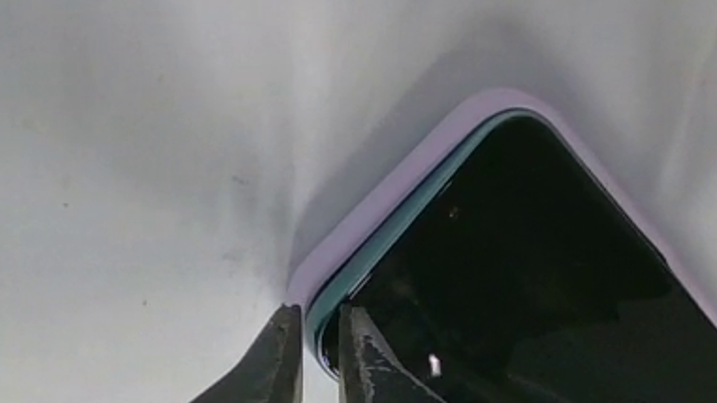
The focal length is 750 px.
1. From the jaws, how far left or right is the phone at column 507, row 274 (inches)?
Should be 1.7 in to the right.
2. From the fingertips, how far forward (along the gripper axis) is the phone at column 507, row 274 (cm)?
Approx. 1.8 cm.
